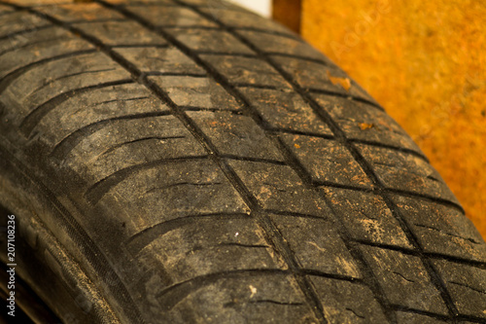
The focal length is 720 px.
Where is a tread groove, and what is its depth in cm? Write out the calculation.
Pixel: (91, 129)
Edge pixels: (50, 154), (168, 112)
Apparent span = √((168 - 50)² + (154 - 112)²) = 125 px
Real span ≈ 4.1 cm
Depth = focal length × real span / apparent span = 720 × 4.1 / 125 = 23.6 cm
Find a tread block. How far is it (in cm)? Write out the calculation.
Pixel: (237, 300)
Edge pixels: (154, 307), (303, 298)
Apparent span = √((303 - 154)² + (307 - 298)²) = 149 px
Real span ≈ 4.2 cm
Depth = focal length × real span / apparent span = 720 × 4.2 / 149 = 20.3 cm
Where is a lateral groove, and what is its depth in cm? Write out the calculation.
Pixel: (57, 101)
Edge pixels: (20, 124), (129, 79)
Apparent span = √((129 - 20)² + (124 - 79)²) = 118 px
Real span ≈ 4.0 cm
Depth = focal length × real span / apparent span = 720 × 4.0 / 118 = 24.4 cm
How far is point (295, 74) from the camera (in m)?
0.273
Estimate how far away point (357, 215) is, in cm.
22.3
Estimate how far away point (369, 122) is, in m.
0.259
